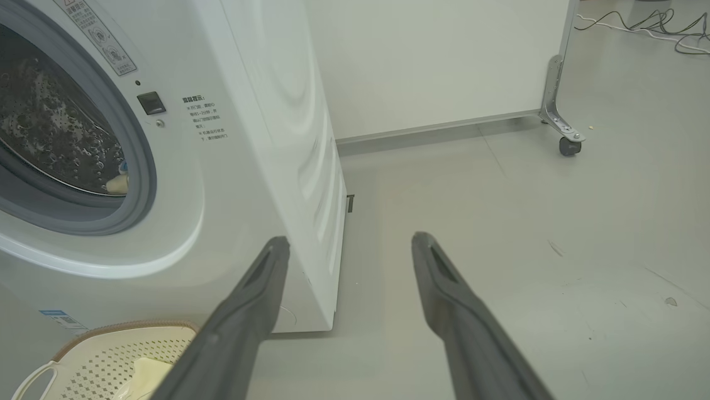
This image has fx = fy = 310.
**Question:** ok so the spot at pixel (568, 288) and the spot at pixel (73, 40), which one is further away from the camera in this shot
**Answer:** spot at pixel (568, 288)

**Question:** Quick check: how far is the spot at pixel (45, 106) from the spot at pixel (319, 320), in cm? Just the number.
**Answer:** 55.9

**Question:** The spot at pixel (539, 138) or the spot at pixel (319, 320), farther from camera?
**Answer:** spot at pixel (539, 138)

